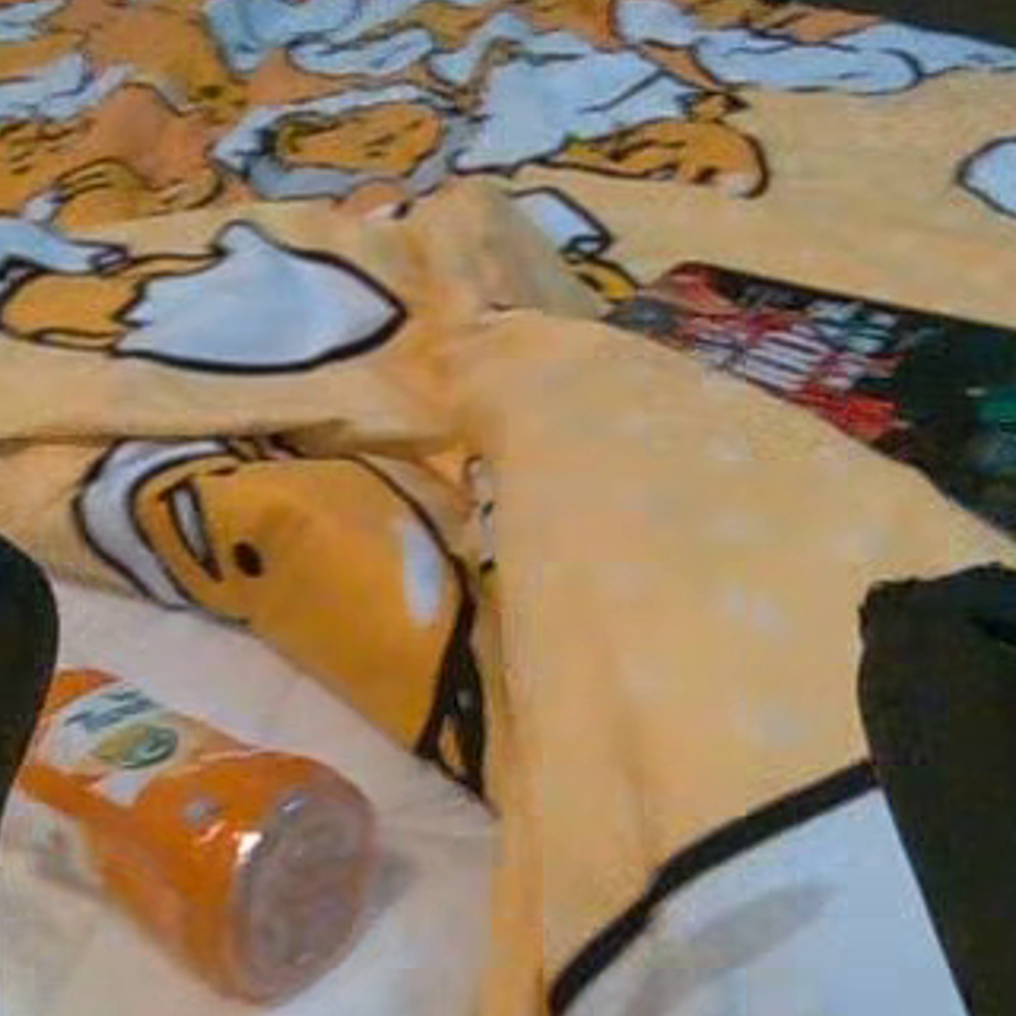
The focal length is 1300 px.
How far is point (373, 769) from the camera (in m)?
0.364
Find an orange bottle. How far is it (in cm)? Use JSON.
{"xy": [198, 823], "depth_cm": 28.2}
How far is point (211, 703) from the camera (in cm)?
38.3
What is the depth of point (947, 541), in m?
0.298
